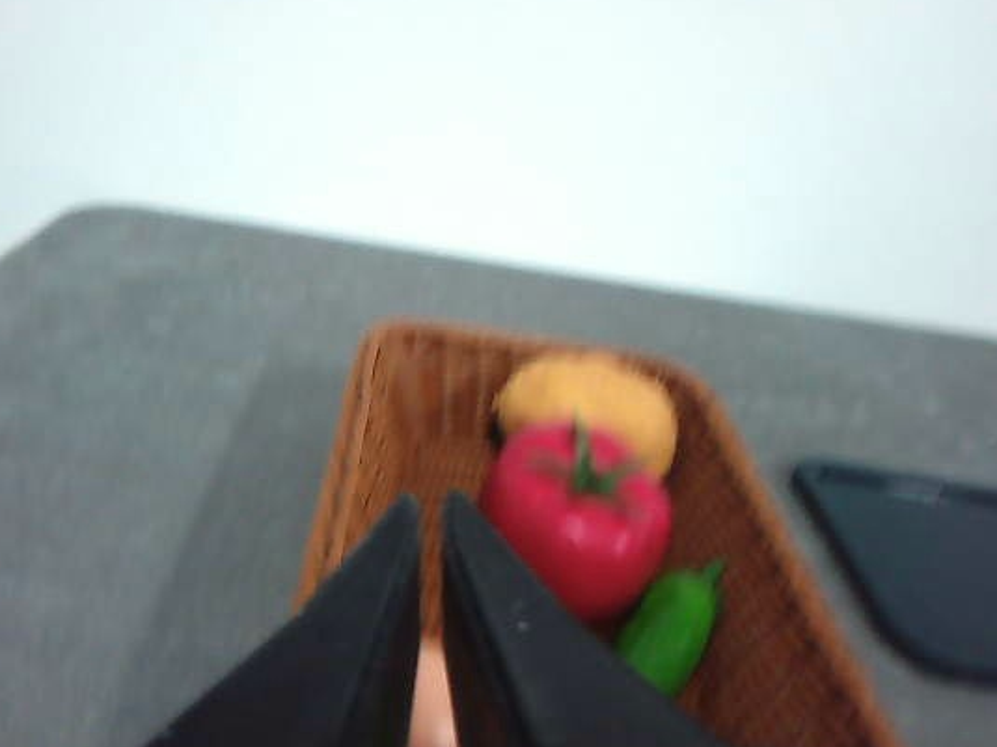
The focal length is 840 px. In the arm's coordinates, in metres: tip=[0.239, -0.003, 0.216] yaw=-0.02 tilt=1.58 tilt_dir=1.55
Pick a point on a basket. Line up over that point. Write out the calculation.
Basket: pixel (779, 682)
Going straight down, the gripper lands: below the picture
Gap right in the picture ≈ 0.146 m
Gap up in the picture ≈ 0.140 m
Picture right, in the arm's axes = (cos(yaw), sin(yaw)) = (cos(-0.02), sin(-0.02)) = (1.000, -0.020)
Picture up, in the arm's axes = (-sin(yaw), cos(yaw)) = (0.020, 1.000)
Move = gap right × picture right + gap up × picture up = 0.146 × (1.000, -0.020) + 0.140 × (0.020, 1.000) = (0.149, 0.137) m
Target = tip + move = (0.239, -0.003) + (0.149, 0.137) = (0.388, 0.134) m
Length of the move = √(0.149² + 0.137²) = 0.202 m
Lined up before the move (within 0.02 m)? 0.202 ≥ 0.02, so no
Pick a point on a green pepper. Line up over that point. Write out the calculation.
Green pepper: pixel (664, 639)
Going straight down, the gripper lands: below the picture
Gap right in the picture ≈ 0.107 m
Gap up in the picture ≈ 0.155 m
Picture right, in the arm's axes = (cos(yaw), sin(yaw)) = (cos(-0.02), sin(-0.02)) = (1.000, -0.020)
Picture up, in the arm's axes = (-sin(yaw), cos(yaw)) = (0.020, 1.000)
Move = gap right × picture right + gap up × picture up = 0.107 × (1.000, -0.020) + 0.155 × (0.020, 1.000) = (0.110, 0.153) m
Target = tip + move = (0.239, -0.003) + (0.110, 0.153) = (0.349, 0.150) m
Length of the move = √(0.110² + 0.153²) = 0.188 m
Lined up before the move (within 0.02 m)? 0.188 ≥ 0.02, so no
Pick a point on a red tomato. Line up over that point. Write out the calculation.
Red tomato: pixel (580, 515)
Going straight down, the gripper lands: below the picture
Gap right in the picture ≈ 0.071 m
Gap up in the picture ≈ 0.176 m
Picture right, in the arm's axes = (cos(yaw), sin(yaw)) = (cos(-0.02), sin(-0.02)) = (1.000, -0.020)
Picture up, in the arm's axes = (-sin(yaw), cos(yaw)) = (0.020, 1.000)
Move = gap right × picture right + gap up × picture up = 0.071 × (1.000, -0.020) + 0.176 × (0.020, 1.000) = (0.075, 0.175) m
Target = tip + move = (0.239, -0.003) + (0.075, 0.175) = (0.314, 0.172) m
Length of the move = √(0.075² + 0.175²) = 0.190 m
Lined up before the move (within 0.02 m)? 0.190 ≥ 0.02, so no
